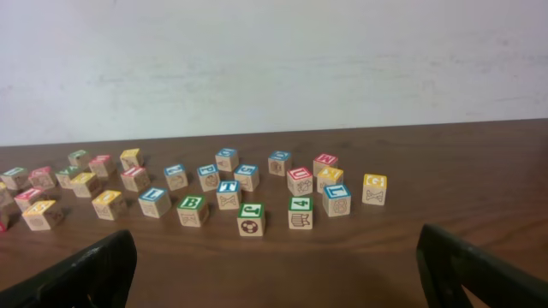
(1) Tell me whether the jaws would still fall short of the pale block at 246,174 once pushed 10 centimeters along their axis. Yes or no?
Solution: Yes.
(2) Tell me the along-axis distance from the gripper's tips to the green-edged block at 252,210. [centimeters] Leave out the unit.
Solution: 21.6
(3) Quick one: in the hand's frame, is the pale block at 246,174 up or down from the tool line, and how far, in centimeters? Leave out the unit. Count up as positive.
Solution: -13.6
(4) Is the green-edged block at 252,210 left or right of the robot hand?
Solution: left
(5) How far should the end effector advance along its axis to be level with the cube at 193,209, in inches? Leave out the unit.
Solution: 8.8
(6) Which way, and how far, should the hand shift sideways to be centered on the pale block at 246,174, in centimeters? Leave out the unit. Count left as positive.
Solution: 4.0
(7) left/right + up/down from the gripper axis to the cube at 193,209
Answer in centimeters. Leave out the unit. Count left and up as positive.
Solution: 10.3, -14.5
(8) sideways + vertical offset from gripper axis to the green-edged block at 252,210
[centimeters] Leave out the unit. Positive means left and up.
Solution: 2.5, -14.0
